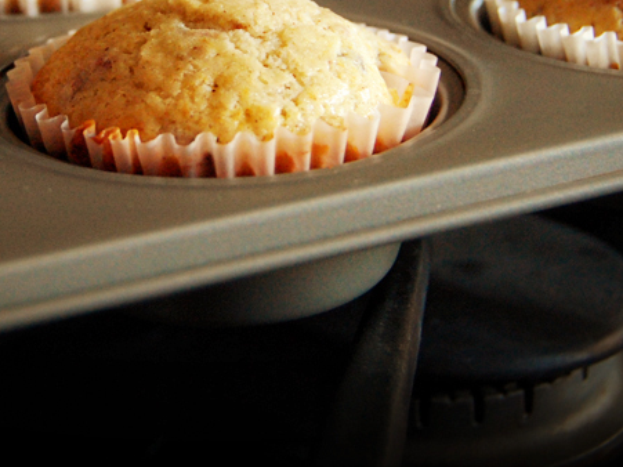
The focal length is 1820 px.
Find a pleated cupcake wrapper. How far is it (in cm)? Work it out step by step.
Pixel: (236, 148)
Endpoints: (29, 140), (423, 123)
Span in pixels = √((423 - 29)² + (140 - 123)²) = 394 px
Actual span ≈ 6.2 cm
Depth = focal length · actual span / span in pixels = 1820 · 6.2 / 394 = 28.6 cm
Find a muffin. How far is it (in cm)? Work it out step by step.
Pixel: (221, 84)
Endpoints: (10, 93), (433, 80)
Span in pixels = √((433 - 10)² + (93 - 80)²) = 423 px
Actual span ≈ 6.9 cm
Depth = focal length · actual span / span in pixels = 1820 · 6.9 / 423 = 29.7 cm
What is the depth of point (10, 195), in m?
0.273
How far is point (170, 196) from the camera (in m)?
0.271
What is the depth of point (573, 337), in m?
0.296
